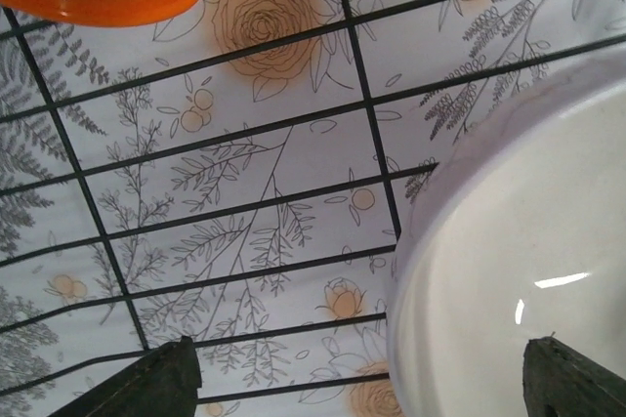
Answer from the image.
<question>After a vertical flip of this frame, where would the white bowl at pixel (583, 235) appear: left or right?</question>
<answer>Right.</answer>
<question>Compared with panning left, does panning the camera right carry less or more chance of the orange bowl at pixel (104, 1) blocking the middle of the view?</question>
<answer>Less.</answer>
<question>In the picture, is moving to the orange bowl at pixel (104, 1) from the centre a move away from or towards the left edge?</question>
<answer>Towards.</answer>
